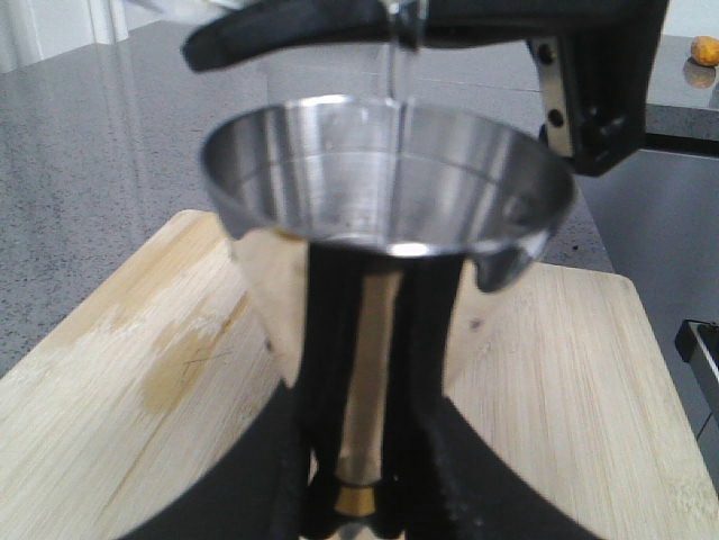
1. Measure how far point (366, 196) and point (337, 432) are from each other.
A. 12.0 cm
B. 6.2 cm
B
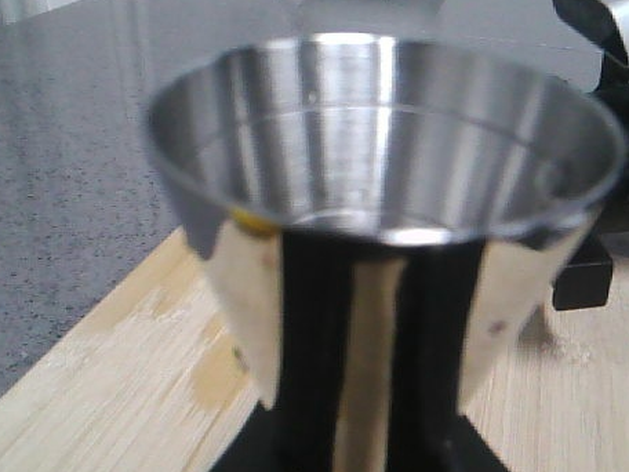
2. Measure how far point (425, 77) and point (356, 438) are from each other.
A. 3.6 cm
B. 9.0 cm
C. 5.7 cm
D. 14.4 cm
C
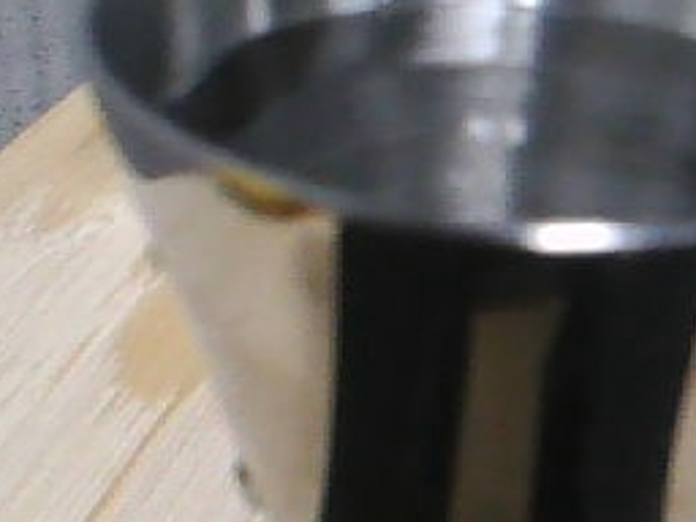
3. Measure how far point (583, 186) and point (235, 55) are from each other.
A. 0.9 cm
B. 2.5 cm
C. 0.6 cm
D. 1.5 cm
B
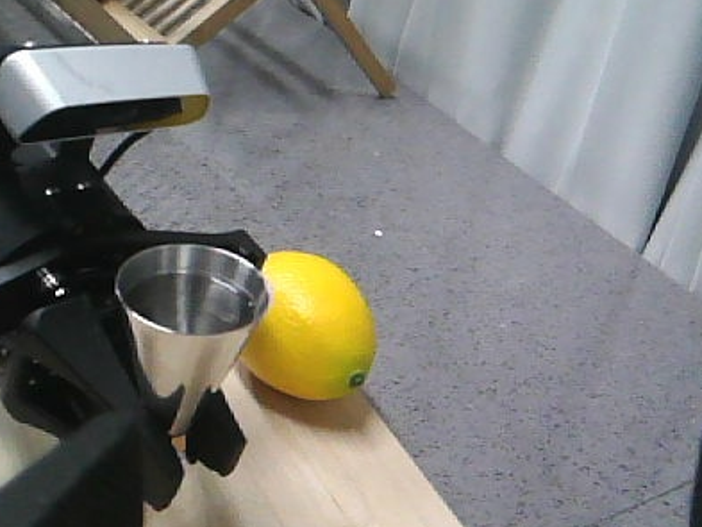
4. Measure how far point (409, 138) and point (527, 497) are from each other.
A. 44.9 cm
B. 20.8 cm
A
